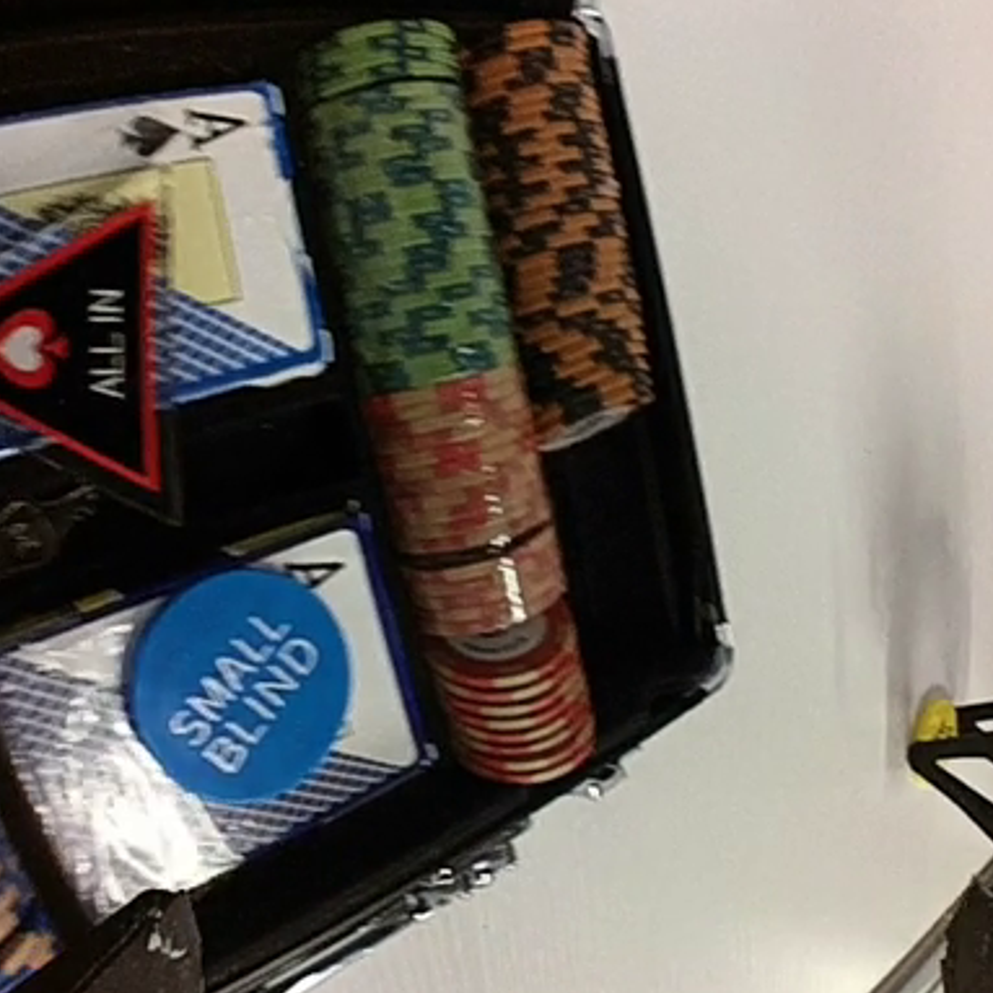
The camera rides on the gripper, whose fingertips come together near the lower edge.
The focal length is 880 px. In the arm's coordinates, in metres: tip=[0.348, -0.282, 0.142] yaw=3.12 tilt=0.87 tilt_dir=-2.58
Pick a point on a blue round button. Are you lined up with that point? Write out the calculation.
Blue round button: pixel (242, 675)
Spot straight below the gripper: (225, 755)
Gap right in the image: about 0.005 m
Gap up in the image: about 0.016 m
Image right, in the arm's axes = (cos(yaw), sin(yaw)) = (cos(3.12), sin(3.12)) = (-1.000, 0.022)
Image up, in the arm's axes = (-sin(yaw), cos(yaw)) = (-0.022, -1.000)
Move = gap right * image right + gap up * image up = 0.005 * (-1.000, 0.022) + 0.016 * (-0.022, -1.000) = (-0.005, -0.016) m
Target = tip + move = (0.348, -0.282) + (-0.005, -0.016) = (0.343, -0.298) m
Length of the move = sqrt((-0.005)^2 + (-0.016)^2) = 0.017 m
Lined up (within 0.02 m)? 0.017 < 0.02, so yes
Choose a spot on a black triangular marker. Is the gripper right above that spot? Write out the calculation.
Black triangular marker: pixel (50, 351)
Spot straight below the gripper: (225, 755)
Gap right in the image: about -0.036 m
Gap up in the image: about 0.079 m
Image right, in the arm's axes = (cos(yaw), sin(yaw)) = (cos(3.12), sin(3.12)) = (-1.000, 0.022)
Image up, in the arm's axes = (-sin(yaw), cos(yaw)) = (-0.022, -1.000)
Move = gap right * image right + gap up * image up = -0.036 * (-1.000, 0.022) + 0.079 * (-0.022, -1.000) = (0.034, -0.080) m
Target = tip + move = (0.348, -0.282) + (0.034, -0.080) = (0.382, -0.362) m
Length of the move = sqrt(0.034^2 + (-0.080)^2) = 0.087 m
Lined up (within 0.02 m)? 0.087 >= 0.02, so no
